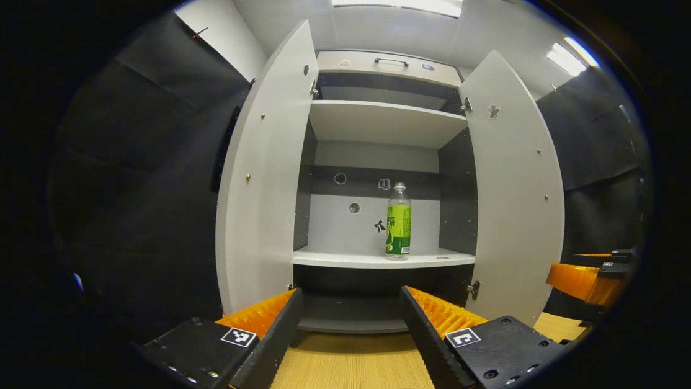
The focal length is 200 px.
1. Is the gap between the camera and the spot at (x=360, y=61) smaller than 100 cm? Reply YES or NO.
YES
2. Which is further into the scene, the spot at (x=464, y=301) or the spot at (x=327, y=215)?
The spot at (x=327, y=215)
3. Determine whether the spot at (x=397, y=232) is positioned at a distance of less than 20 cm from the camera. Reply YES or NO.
NO
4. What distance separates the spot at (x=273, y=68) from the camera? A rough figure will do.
22 cm
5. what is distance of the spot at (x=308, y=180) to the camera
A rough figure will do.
65 cm
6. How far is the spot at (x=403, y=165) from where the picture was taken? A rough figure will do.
74 cm
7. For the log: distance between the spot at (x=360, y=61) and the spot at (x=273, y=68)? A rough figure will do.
46 cm
